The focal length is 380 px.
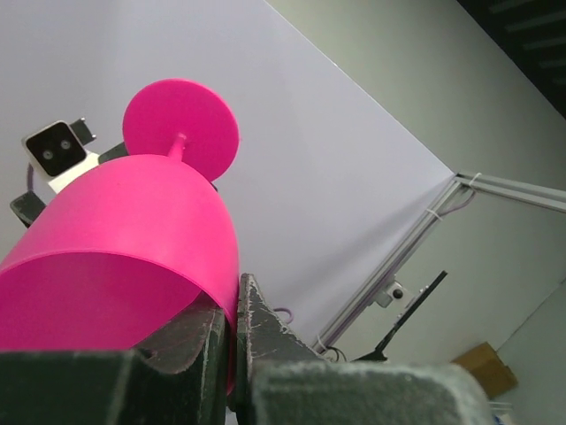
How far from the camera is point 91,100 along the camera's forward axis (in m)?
0.753

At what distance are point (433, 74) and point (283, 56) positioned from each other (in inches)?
67.03

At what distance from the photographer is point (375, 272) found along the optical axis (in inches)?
35.73

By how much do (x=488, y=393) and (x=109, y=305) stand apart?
3142 mm

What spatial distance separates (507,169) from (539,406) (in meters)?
1.462

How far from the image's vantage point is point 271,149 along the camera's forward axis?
0.817m

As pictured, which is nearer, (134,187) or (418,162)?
(134,187)

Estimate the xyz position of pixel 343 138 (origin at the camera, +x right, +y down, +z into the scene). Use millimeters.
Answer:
(129, -159, 832)

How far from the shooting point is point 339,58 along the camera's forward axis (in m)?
2.075

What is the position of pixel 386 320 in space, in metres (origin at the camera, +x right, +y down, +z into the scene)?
(0.626, 0.658, 2.342)

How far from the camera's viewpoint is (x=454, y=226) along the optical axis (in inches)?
97.66

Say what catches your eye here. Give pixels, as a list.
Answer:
- pink glass (132, 249)

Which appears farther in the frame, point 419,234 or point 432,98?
point 432,98

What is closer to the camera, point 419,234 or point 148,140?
point 148,140

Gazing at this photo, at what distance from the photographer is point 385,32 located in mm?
2083

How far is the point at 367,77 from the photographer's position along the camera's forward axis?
6.965ft

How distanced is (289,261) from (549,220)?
243.5 centimetres

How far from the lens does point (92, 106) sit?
2.480 ft
